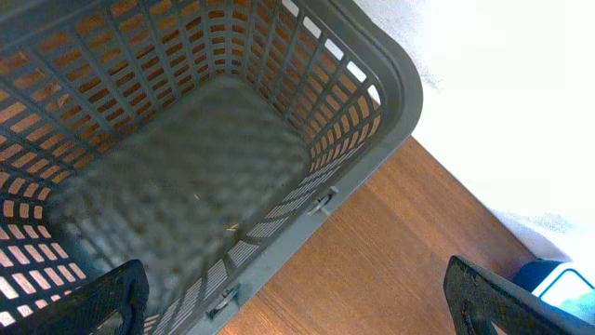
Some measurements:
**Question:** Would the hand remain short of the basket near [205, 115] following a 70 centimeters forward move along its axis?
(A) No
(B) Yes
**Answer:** (A) No

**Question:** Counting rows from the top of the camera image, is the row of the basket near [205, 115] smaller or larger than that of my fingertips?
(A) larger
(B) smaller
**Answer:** (B) smaller

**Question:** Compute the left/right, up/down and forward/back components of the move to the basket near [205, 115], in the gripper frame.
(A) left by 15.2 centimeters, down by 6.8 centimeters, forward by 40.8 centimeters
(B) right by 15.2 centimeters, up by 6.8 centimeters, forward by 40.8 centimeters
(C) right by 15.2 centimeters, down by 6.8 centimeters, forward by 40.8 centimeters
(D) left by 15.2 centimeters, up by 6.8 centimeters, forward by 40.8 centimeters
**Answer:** (A) left by 15.2 centimeters, down by 6.8 centimeters, forward by 40.8 centimeters

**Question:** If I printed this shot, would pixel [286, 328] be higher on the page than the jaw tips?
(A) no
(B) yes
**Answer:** (A) no

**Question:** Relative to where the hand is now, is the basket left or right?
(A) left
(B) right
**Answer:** (A) left

